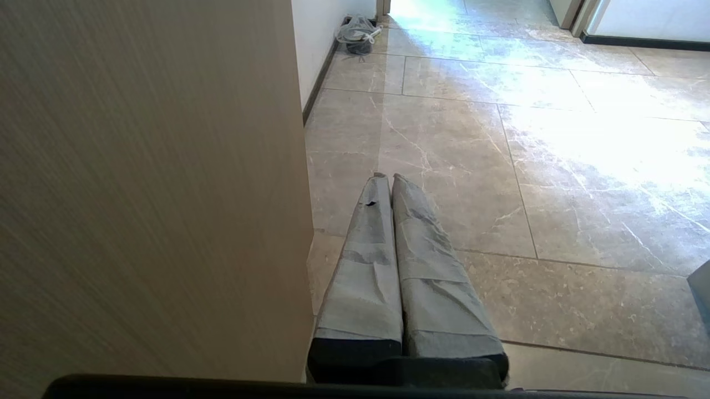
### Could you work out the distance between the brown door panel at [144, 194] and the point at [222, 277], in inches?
The real-world distance between the brown door panel at [144, 194] and the point at [222, 277] is approximately 5.6 in.

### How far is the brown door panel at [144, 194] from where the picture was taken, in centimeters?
Measured from the camera, the brown door panel at [144, 194] is 21.6 cm away.

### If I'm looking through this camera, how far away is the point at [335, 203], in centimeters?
The depth of the point at [335, 203] is 111.1 cm.

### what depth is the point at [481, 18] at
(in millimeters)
The range from the camera to the point at [481, 18] is 2307 mm.

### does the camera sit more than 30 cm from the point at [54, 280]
nope

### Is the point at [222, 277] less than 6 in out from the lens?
nope

